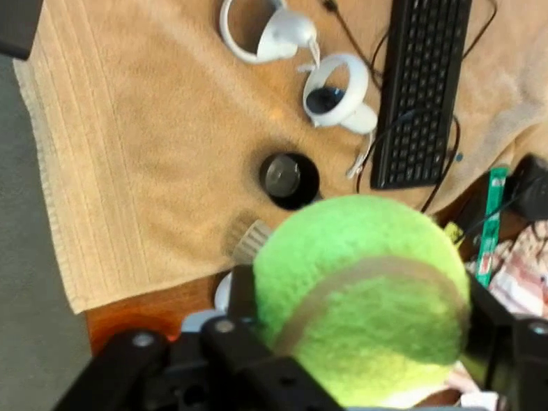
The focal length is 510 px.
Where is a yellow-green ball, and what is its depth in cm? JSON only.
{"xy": [360, 302], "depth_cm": 13.0}
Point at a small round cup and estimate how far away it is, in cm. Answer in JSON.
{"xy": [305, 184], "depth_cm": 75.0}
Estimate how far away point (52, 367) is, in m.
1.606
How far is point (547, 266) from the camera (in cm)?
99.1
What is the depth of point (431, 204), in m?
0.874
